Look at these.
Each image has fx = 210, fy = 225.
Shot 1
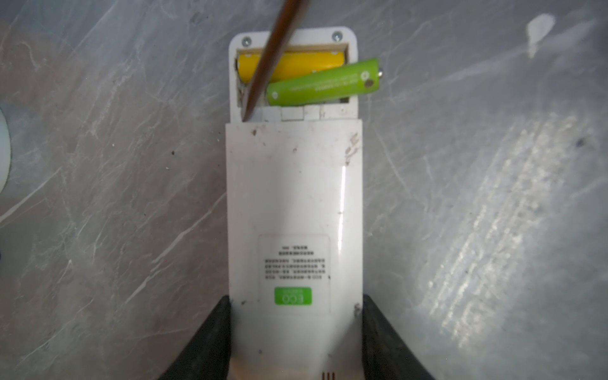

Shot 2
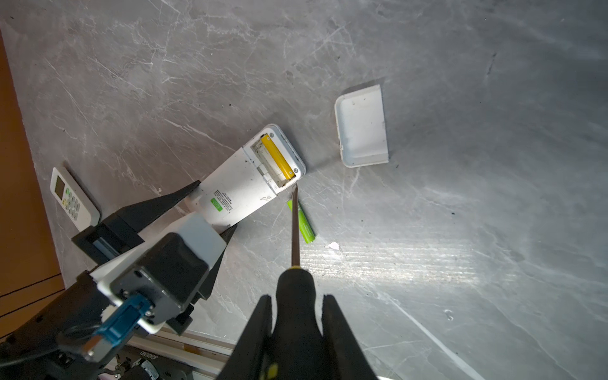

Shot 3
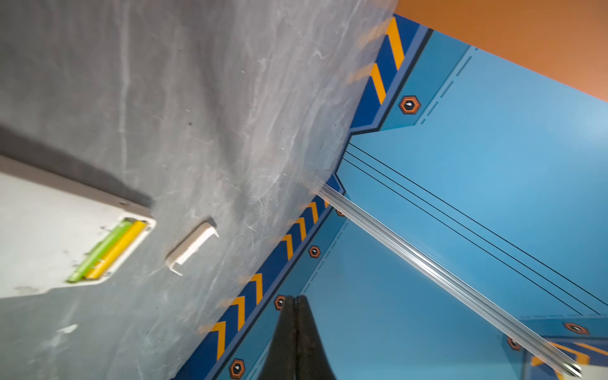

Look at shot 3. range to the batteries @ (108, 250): 0.14 m
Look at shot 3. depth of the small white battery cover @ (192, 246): 0.23 m
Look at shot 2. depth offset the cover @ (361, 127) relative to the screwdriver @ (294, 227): 0.04 m
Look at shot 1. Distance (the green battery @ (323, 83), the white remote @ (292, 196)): 0.04 m
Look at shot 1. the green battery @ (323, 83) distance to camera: 0.08 m
